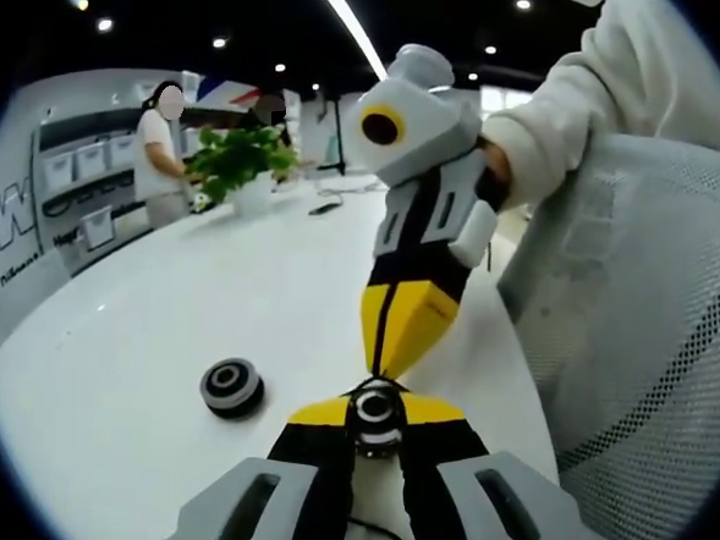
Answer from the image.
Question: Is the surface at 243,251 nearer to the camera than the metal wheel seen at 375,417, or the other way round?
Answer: Between the metal wheel seen at 375,417 and the surface at 243,251, the one that comes first in depth is the metal wheel seen at 375,417.

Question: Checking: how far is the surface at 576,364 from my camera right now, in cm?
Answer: From the lens, the surface at 576,364 is about 13.3 centimeters away.

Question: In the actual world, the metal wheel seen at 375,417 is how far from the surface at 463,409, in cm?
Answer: Going straight from the metal wheel seen at 375,417 to the surface at 463,409 covers 5.6 centimeters.

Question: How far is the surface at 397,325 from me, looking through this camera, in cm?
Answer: Measured from the camera, the surface at 397,325 is 11.4 centimeters away.

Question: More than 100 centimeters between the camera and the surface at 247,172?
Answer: no

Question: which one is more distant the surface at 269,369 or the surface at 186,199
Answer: In terms of distance to the camera, between the surface at 269,369 and the surface at 186,199 the larger belongs to the surface at 186,199.

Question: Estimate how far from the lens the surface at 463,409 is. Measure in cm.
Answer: In this image, the depth of the surface at 463,409 is roughly 12.6 centimeters.

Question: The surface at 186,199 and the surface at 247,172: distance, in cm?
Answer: A straight line from the surface at 186,199 to the surface at 247,172 would be 191.4 centimeters long.

